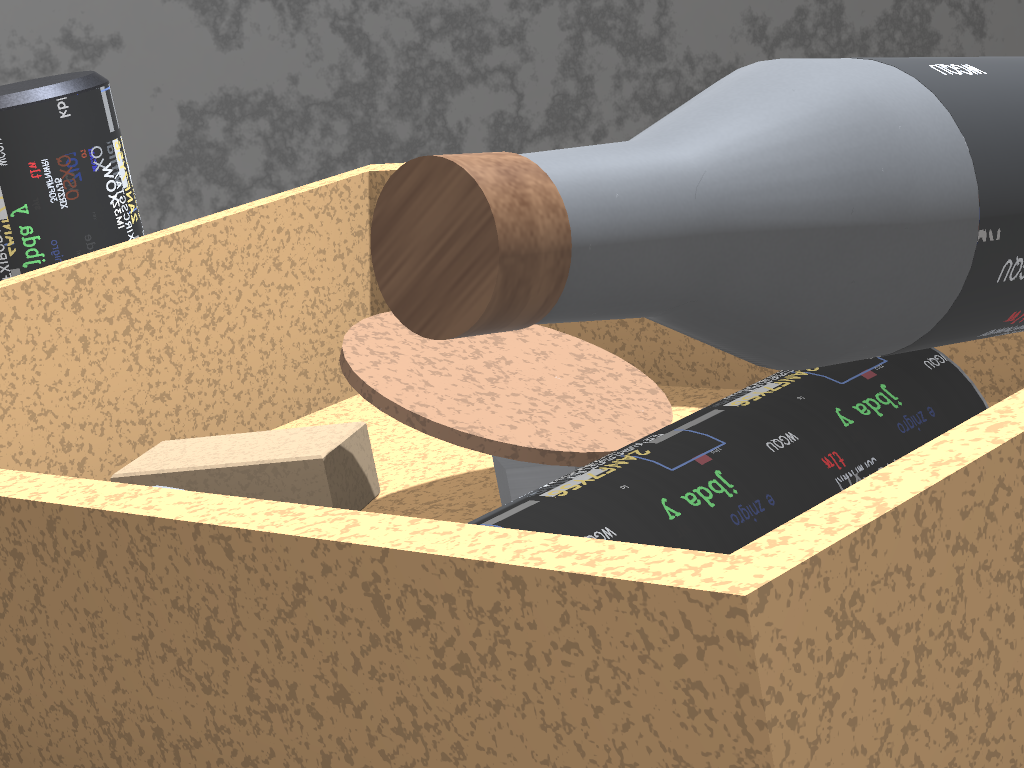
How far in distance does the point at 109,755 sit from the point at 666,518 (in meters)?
0.11

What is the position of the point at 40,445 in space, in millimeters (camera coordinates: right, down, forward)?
(-141, 18, 655)

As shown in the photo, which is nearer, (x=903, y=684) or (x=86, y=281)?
(x=903, y=684)

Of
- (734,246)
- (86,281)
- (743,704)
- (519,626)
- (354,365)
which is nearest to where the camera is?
(743,704)

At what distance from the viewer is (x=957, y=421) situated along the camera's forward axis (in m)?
0.45

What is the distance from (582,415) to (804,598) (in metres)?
0.28

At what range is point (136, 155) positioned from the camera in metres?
3.26

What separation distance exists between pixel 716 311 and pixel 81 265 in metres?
0.32

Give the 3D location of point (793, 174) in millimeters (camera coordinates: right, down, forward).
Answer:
(50, -37, 389)

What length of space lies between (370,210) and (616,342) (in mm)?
110

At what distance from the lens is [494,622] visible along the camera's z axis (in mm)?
312

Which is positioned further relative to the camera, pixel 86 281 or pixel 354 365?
pixel 86 281

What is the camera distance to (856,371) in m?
0.45

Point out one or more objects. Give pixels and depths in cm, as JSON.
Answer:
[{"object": "bottle", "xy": [740, 218], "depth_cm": 38.3}]

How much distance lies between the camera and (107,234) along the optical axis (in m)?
0.77

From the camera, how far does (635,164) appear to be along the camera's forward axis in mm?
374

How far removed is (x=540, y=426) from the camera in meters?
0.55

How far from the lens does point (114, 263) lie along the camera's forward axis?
26.42 inches
